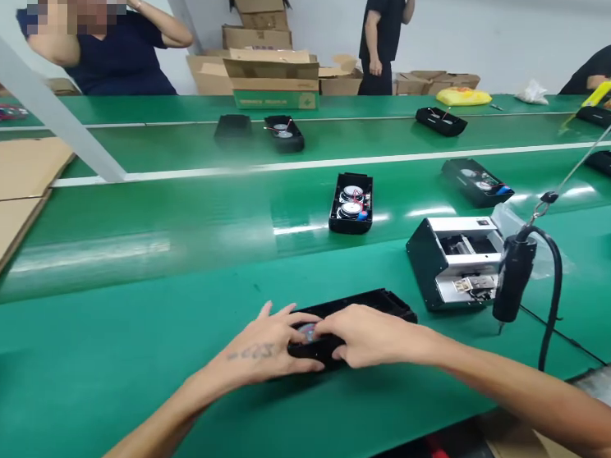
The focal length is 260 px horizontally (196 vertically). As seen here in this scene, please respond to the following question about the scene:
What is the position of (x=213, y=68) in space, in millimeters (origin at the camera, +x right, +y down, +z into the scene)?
(-367, -862, 1094)

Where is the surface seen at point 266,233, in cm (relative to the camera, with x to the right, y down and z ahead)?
(-8.6, 1.3, 62.6)

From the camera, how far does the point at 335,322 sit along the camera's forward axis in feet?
1.021

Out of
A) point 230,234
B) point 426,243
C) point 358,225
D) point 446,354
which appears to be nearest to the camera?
point 446,354

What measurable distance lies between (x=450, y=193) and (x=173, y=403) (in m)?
0.889

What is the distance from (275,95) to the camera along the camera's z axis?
110.4cm

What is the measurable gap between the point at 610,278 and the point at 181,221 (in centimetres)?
97.7

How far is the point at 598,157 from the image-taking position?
77.2cm

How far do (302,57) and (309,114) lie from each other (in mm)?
330

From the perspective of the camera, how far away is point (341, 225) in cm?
57.1

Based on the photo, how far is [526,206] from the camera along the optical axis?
706mm

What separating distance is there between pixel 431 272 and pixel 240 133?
825mm

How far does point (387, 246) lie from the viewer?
1.863ft

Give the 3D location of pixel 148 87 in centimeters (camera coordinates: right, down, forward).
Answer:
(-76.9, -93.4, 141.0)

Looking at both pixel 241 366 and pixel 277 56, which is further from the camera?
pixel 277 56

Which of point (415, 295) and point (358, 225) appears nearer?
point (415, 295)

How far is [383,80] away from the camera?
1732mm

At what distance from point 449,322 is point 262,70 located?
1.233 m

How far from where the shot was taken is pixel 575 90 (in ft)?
5.346

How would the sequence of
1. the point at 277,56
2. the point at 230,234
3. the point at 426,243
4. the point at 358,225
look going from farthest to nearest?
the point at 277,56 → the point at 230,234 → the point at 358,225 → the point at 426,243

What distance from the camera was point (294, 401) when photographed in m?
0.382

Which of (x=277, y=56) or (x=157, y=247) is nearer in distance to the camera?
(x=157, y=247)

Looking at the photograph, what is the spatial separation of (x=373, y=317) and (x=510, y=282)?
215mm
